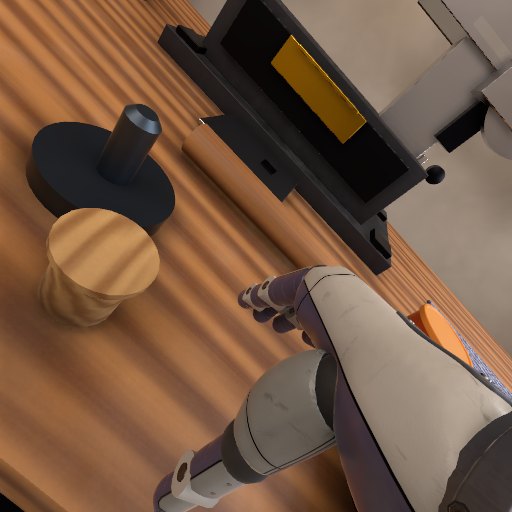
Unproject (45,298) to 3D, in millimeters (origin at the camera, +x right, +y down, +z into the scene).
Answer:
(-115, 23, 165)

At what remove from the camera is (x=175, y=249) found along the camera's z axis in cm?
27.3

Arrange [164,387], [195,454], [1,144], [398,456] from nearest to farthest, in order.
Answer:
[398,456]
[195,454]
[164,387]
[1,144]

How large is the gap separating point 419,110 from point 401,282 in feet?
1.146

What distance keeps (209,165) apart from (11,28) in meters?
0.225

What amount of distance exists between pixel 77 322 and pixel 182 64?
0.514m

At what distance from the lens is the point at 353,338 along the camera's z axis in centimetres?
9.2

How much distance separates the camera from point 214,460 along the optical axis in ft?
0.376

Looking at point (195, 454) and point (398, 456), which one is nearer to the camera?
point (398, 456)

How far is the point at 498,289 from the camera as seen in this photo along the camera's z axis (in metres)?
2.314

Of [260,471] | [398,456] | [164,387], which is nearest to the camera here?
[398,456]

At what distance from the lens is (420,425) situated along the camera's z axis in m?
0.064

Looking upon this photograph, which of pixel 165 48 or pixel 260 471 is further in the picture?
pixel 165 48

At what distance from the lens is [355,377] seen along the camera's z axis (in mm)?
81

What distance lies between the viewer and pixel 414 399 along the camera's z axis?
0.068m

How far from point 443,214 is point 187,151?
92.38 inches

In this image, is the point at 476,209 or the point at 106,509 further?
the point at 476,209

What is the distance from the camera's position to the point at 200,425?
0.197 m

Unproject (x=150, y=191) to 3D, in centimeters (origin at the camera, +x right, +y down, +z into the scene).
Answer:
(-9.2, -5.6, 26.4)

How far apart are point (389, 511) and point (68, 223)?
167 millimetres

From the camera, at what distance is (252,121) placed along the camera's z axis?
534 mm

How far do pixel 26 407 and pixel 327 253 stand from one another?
318 millimetres

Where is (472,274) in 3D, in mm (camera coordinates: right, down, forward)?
(1658, 142, 2326)
